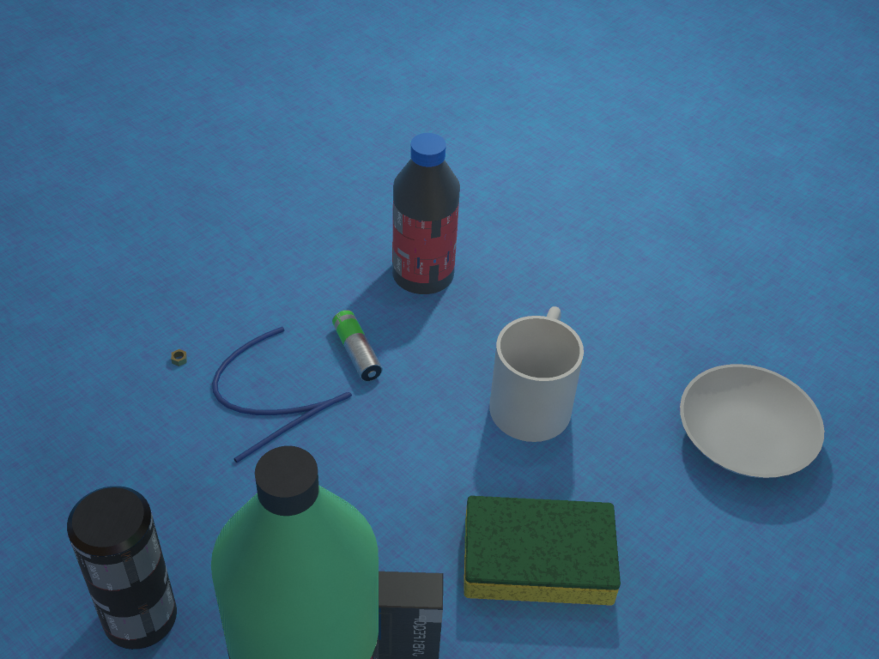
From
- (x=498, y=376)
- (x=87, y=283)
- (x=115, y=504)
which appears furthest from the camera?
(x=87, y=283)

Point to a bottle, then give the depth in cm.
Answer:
(425,218), 98.6 cm

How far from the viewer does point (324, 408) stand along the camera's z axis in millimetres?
957

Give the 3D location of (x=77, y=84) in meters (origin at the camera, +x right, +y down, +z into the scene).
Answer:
(-0.402, -0.272, 1.255)

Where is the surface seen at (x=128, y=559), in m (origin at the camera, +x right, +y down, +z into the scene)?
(-0.198, 0.146, 0.720)

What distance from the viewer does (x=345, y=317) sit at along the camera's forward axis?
1004mm

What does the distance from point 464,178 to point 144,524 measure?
0.57m

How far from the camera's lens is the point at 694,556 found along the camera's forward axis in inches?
34.50

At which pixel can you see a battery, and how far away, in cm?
(357, 346), 98.2 cm

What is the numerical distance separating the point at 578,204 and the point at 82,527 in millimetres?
622

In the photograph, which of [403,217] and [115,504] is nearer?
[115,504]

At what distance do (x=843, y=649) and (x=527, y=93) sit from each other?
70.2cm

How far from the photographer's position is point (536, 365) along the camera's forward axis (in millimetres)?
976

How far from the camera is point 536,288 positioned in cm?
106.7

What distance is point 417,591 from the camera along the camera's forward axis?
75.0cm

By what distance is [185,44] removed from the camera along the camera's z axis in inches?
51.80

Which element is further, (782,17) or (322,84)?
(782,17)

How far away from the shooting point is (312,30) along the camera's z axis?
1345mm

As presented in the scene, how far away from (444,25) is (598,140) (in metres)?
0.27
